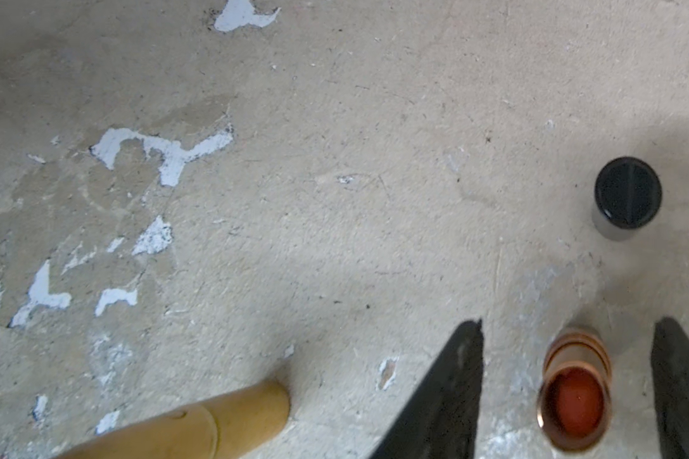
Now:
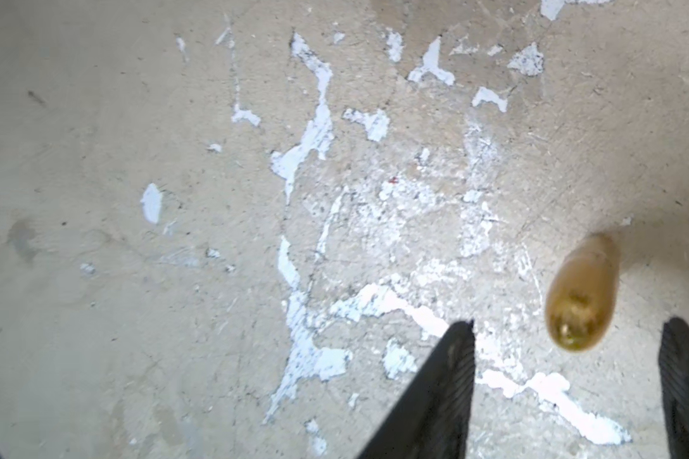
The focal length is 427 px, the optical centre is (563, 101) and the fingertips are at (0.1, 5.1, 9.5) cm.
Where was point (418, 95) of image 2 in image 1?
[27, 338]
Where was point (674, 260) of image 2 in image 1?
[346, 363]
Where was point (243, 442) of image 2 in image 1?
out of view
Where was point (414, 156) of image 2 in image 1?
[27, 413]
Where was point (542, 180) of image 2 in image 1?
[189, 356]
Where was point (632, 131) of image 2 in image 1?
[277, 254]
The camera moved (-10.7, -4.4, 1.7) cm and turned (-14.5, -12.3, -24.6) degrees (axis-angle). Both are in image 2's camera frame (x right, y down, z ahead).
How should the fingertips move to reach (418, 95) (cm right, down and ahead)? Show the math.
Same point in image 1: (27, 338)
Lens distortion: small
Without the rotation = (27, 338) rotated by (14.5, 12.3, 24.6) degrees = (210, 17)
Disparity in x = 210 - 418 = -208 px
Pixels from centre = 210 - 563 = -353 px
Depth = (focal length × move right - pixels from centre × move ahead) / disparity = (427 × (-10.7) - (-353) × 1.7) / (-208) = (-4568.9 - (-600.1)) / (-208) = -3968.8 / (-208) = 19.1 cm
Right of the camera = (x - centre x) × depth / focal length = (418 - 563) × 19.1 / 427 = -6.5 cm
Down from the camera = (y - centre y) × depth / focal length = (95 - 101) × 19.1 / 427 = -0.3 cm
From the fingertips = (right, down, depth) - fingertips = (-6.5, -0.3, 19.1) - (0.1, 5.1, 9.5) = (-6.6, -5.4, 9.6) cm
If I closed now, would that point be between the fingertips? no
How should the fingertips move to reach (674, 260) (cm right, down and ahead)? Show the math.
Same point in image 1: (346, 363)
Lens distortion: small
Without the rotation = (346, 363) rotated by (14.5, 12.3, 24.6) degrees = (410, 145)
Disparity in x = 410 - 674 = -264 px
Pixels from centre = 410 - 563 = -153 px
Depth = (focal length × move right - pixels from centre × move ahead) / disparity = (427 × (-10.7) - (-153) × 1.7) / (-264) = (-4568.9 - (-260.1)) / (-264) = -4308.8 / (-264) = 16.3 cm
Right of the camera ≈ 4.3 cm
Down from the camera ≈ 5.7 cm
From the fingertips = (right, down, depth) - fingertips = (4.3, 5.7, 16.3) - (0.1, 5.1, 9.5) = (4.2, 0.6, 6.8) cm
If I closed now, would that point be between the fingertips? no
